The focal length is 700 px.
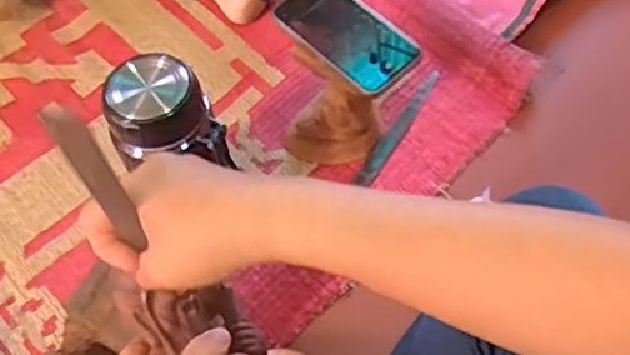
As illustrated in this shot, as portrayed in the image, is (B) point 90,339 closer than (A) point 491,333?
No

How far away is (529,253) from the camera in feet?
1.030

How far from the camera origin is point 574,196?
1.600ft

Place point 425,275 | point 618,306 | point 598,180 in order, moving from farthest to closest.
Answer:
1. point 598,180
2. point 425,275
3. point 618,306

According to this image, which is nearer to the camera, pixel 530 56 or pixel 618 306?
pixel 618 306

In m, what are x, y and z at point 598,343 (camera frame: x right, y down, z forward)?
(0.128, 0.075, 0.314)

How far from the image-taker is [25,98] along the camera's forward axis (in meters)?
0.886

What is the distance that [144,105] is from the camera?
2.086 feet

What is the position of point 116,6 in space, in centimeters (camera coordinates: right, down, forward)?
(-26.7, -23.0, 96.1)

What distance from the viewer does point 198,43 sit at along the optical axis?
0.916m

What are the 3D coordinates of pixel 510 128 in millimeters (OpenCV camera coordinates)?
(235, -59, 838)

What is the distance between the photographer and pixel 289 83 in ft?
2.913

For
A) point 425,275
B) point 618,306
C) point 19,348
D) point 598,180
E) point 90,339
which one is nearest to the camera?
point 618,306

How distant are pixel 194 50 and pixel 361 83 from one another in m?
0.326

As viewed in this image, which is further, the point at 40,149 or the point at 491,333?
the point at 40,149

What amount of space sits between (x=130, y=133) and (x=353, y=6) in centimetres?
25.1

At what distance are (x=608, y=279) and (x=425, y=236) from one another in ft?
0.268

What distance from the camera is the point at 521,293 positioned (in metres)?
0.321

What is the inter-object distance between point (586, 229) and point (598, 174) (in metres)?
0.555

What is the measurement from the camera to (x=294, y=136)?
816 mm

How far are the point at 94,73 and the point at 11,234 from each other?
0.227 meters

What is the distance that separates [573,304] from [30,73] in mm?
784

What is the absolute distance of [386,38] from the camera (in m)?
0.679
